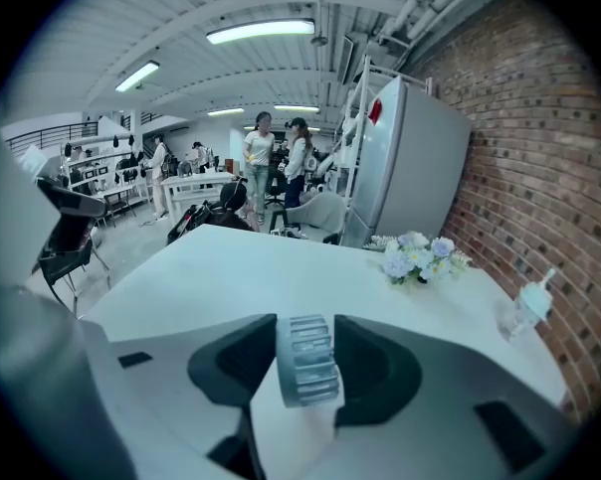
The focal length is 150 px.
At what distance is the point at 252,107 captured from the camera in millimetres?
3589

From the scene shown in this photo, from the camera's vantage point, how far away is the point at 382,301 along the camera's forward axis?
0.278 m

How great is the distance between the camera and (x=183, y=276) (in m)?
0.282

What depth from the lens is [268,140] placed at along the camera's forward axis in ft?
6.214

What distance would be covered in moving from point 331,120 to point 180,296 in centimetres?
589.9

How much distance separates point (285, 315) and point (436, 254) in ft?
1.069

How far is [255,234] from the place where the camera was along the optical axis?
18.84 inches

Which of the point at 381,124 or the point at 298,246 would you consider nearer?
the point at 298,246

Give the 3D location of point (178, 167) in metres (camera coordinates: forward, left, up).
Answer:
(1.372, 1.412, 0.833)

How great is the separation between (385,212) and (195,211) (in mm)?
1224

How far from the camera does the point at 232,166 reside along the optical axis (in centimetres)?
516.9

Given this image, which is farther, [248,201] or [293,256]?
[248,201]

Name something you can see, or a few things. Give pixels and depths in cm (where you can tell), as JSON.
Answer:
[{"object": "straw", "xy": [551, 274]}, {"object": "white table", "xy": [236, 272], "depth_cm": 31.8}, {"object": "fridge", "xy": [410, 163], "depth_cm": 62.4}, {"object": "small round grey fan", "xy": [307, 367], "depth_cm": 7.4}]

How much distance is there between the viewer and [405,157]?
61.5 centimetres

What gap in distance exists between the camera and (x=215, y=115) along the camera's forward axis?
3778 millimetres

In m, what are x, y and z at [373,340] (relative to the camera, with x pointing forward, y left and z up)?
(0.059, -0.034, -0.048)

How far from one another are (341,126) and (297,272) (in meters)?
3.250

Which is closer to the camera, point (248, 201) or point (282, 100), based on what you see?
point (248, 201)
